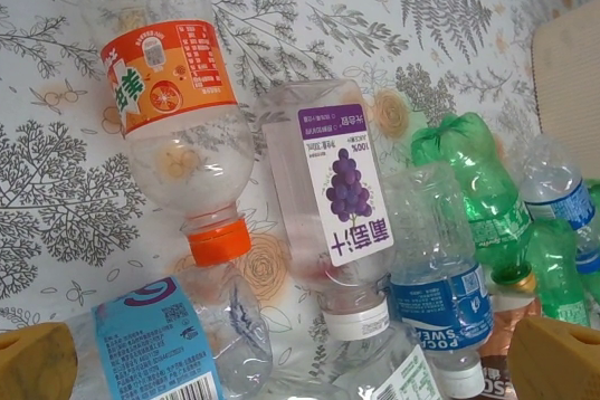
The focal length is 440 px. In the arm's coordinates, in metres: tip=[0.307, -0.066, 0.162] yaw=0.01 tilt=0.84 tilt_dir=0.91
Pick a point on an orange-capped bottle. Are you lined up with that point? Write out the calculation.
Orange-capped bottle: pixel (170, 101)
Where the gripper would land if lowered vertically: (152, 307)
Offset right in the image ≈ 0.006 m
Offset up in the image ≈ 0.088 m
Image right, in the arm's axes = (cos(yaw), sin(yaw)) = (cos(0.01), sin(0.01)) = (1.000, 0.010)
Image up, in the arm's axes = (-sin(yaw), cos(yaw)) = (-0.010, 1.000)
Move = offset right × image right + offset up × image up = 0.006 × (1.000, 0.010) + 0.088 × (-0.010, 1.000) = (0.005, 0.088) m
Goal = tip + move = (0.307, -0.066) + (0.005, 0.088) = (0.312, 0.022) m
Length of the move = √(0.005² + 0.088²) = 0.088 m
Lined up (within 0.02 m)? 0.088 ≥ 0.02, so no
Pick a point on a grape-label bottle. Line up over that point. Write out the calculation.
Grape-label bottle: pixel (345, 190)
Where the gripper would land if lowered vertically: (152, 307)
Offset right in the image ≈ 0.121 m
Offset up in the image ≈ 0.058 m
Image right, in the arm's axes = (cos(yaw), sin(yaw)) = (cos(0.01), sin(0.01)) = (1.000, 0.010)
Image up, in the arm's axes = (-sin(yaw), cos(yaw)) = (-0.010, 1.000)
Move = offset right × image right + offset up × image up = 0.121 × (1.000, 0.010) + 0.058 × (-0.010, 1.000) = (0.120, 0.059) m
Goal = tip + move = (0.307, -0.066) + (0.120, 0.059) = (0.427, -0.007) m
Length of the move = √(0.120² + 0.059²) = 0.134 m
Lined up before the move (within 0.02 m)? 0.134 ≥ 0.02, so no
